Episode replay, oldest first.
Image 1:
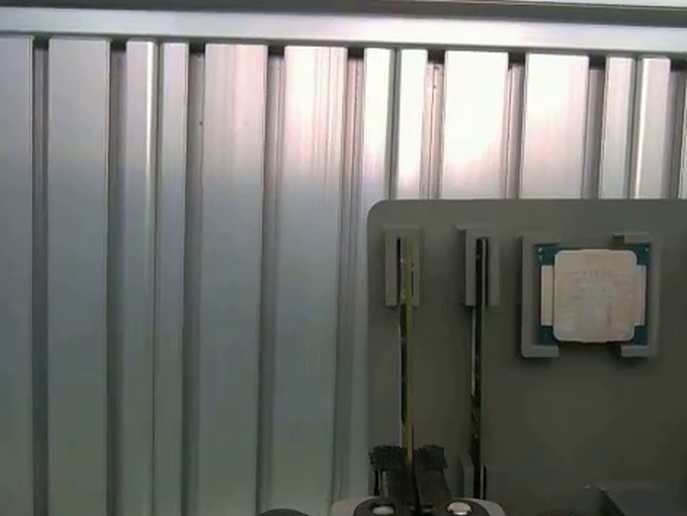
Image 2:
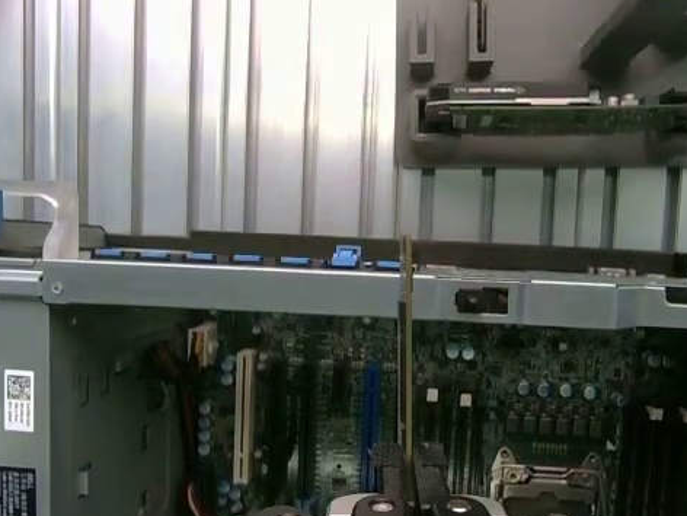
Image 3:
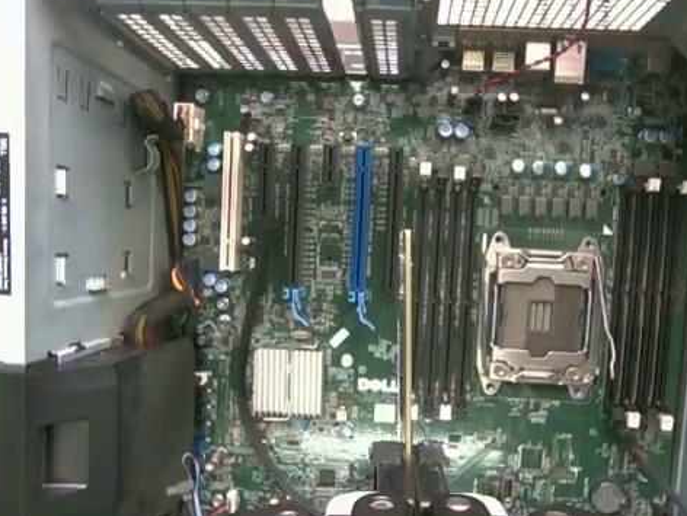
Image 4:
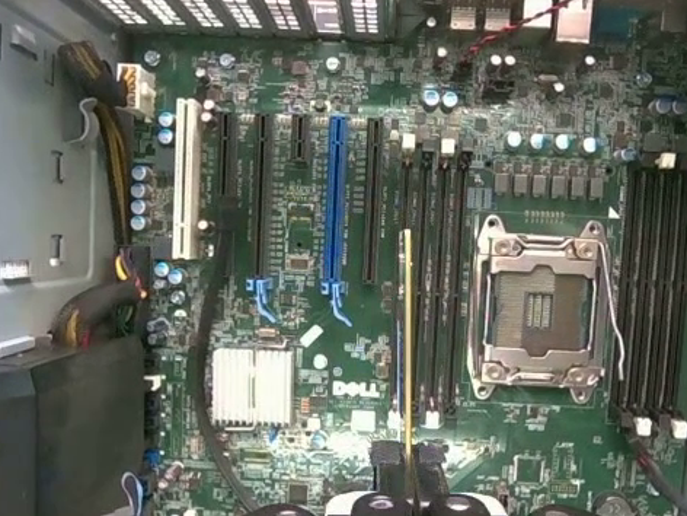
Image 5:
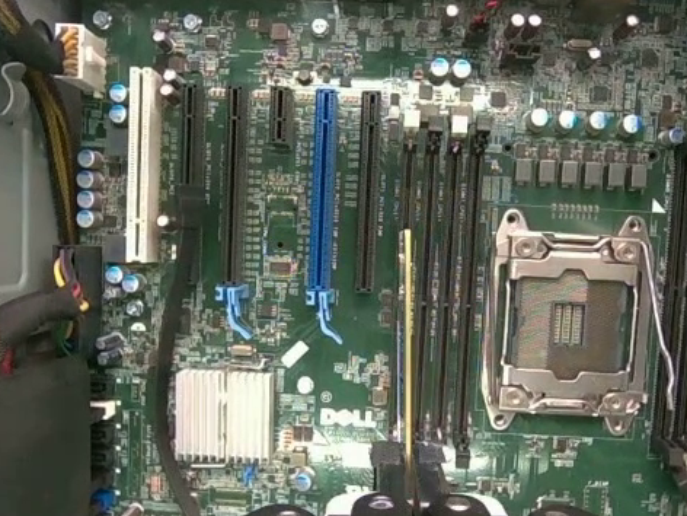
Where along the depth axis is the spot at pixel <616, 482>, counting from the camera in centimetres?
26.0 cm.
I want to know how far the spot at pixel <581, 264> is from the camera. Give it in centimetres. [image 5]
25.5 cm.
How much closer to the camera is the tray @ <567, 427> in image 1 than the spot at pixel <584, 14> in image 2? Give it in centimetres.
8.1 cm.
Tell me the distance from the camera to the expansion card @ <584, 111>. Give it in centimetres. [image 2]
29.1 cm.
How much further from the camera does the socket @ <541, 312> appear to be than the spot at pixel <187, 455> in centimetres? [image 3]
5.3 cm.
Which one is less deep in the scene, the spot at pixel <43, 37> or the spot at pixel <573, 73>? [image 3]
The spot at pixel <43, 37>.
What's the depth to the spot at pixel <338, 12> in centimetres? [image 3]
26.7 cm.
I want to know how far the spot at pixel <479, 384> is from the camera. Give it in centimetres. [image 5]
26.3 cm.
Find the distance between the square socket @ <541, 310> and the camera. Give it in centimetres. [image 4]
31.2 cm.
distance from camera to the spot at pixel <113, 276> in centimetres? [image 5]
26.9 cm.
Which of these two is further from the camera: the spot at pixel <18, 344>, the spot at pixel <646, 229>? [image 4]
The spot at pixel <646, 229>.
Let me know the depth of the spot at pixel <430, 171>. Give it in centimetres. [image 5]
26.2 cm.
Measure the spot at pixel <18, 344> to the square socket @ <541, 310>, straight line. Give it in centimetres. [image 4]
25.4 cm.
